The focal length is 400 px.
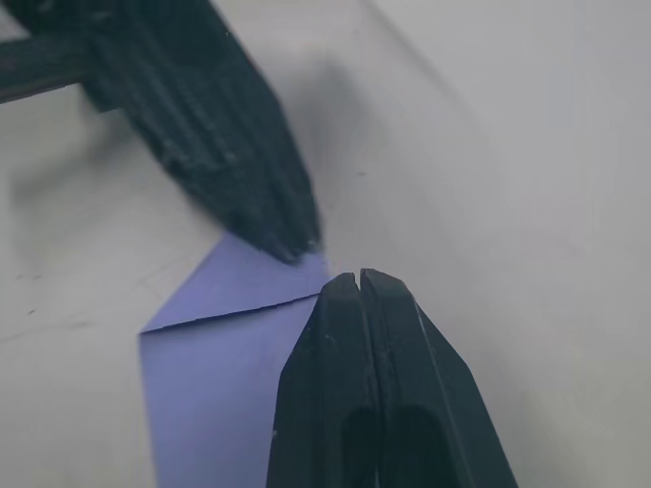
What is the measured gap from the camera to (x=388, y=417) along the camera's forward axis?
60 mm

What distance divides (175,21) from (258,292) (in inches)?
2.63

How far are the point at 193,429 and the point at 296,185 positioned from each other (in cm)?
6.0

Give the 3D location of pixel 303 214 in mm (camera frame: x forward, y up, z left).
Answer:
(102, 7, 6)

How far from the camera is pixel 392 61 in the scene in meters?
0.151

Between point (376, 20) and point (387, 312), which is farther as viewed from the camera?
point (376, 20)

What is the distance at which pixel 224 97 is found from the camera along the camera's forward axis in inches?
3.59

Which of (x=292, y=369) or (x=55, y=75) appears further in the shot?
(x=55, y=75)

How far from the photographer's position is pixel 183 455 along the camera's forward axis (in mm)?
82

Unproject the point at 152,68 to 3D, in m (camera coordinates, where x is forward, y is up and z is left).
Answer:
(0.090, 0.039, 0.040)

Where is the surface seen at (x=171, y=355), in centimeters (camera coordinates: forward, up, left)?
(9.2, -2.7, 3.6)

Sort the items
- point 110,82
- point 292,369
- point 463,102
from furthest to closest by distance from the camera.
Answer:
point 463,102 → point 110,82 → point 292,369

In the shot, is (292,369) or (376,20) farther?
(376,20)

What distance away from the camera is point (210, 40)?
0.304 feet

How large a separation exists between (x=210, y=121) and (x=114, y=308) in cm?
5.3

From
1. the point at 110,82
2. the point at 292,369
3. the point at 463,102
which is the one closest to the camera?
the point at 292,369

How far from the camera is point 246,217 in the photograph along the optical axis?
0.096 meters

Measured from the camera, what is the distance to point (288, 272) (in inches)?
4.22

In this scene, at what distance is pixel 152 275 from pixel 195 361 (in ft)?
0.091

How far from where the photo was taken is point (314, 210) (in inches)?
4.36

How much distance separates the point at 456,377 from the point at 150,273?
0.079m

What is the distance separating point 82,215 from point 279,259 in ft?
0.188

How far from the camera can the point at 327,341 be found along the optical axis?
0.223 feet
